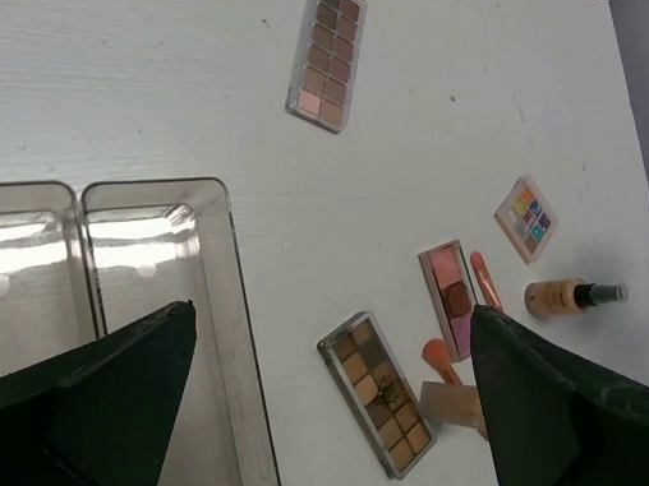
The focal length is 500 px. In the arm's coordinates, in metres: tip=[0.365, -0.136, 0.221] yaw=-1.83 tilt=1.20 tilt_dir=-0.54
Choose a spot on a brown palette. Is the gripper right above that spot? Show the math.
Brown palette: pixel (322, 52)
Spot straight below the gripper: (151, 343)
Gap right in the image ≈ 0.114 m
Gap up in the image ≈ 0.243 m
Image right, in the arm's axes = (cos(yaw), sin(yaw)) = (cos(-1.83), sin(-1.83)) = (-0.256, -0.967)
Image up, in the arm's axes = (-sin(yaw), cos(yaw)) = (0.967, -0.256)
Move = gap right * image right + gap up * image up = 0.114 * (-0.256, -0.967) + 0.243 * (0.967, -0.256) = (0.206, -0.172) m
Target = tip + move = (0.365, -0.136) + (0.206, -0.172) = (0.571, -0.308) m
Length of the move = sqrt(0.206^2 + (-0.172)^2) = 0.268 m
Lined up (within 0.02 m)? 0.268 >= 0.02, so no
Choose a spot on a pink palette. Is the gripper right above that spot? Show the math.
Pink palette: pixel (447, 299)
Spot straight below the gripper: (151, 343)
Gap right in the image ≈ 0.253 m
Gap up in the image ≈ 0.048 m
Image right, in the arm's axes = (cos(yaw), sin(yaw)) = (cos(-1.83), sin(-1.83)) = (-0.256, -0.967)
Image up, in the arm's axes = (-sin(yaw), cos(yaw)) = (0.967, -0.256)
Move = gap right * image right + gap up * image up = 0.253 * (-0.256, -0.967) + 0.048 * (0.967, -0.256) = (-0.018, -0.257) m
Target = tip + move = (0.365, -0.136) + (-0.018, -0.257) = (0.347, -0.393) m
Length of the move = sqrt((-0.018)^2 + (-0.257)^2) = 0.258 m
Lined up (within 0.02 m)? 0.258 >= 0.02, so no
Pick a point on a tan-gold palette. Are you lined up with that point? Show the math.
Tan-gold palette: pixel (378, 392)
Spot straight below the gripper: (151, 343)
Gap right in the image ≈ 0.177 m
Gap up in the image ≈ -0.033 m
Image right, in the arm's axes = (cos(yaw), sin(yaw)) = (cos(-1.83), sin(-1.83)) = (-0.256, -0.967)
Image up, in the arm's axes = (-sin(yaw), cos(yaw)) = (0.967, -0.256)
Move = gap right * image right + gap up * image up = 0.177 * (-0.256, -0.967) + (-0.033) * (0.967, -0.256) = (-0.077, -0.163) m
Target = tip + move = (0.365, -0.136) + (-0.077, -0.163) = (0.288, -0.299) m
Length of the move = sqrt((-0.077)^2 + (-0.163)^2) = 0.180 m
Lined up (within 0.02 m)? 0.180 >= 0.02, so no
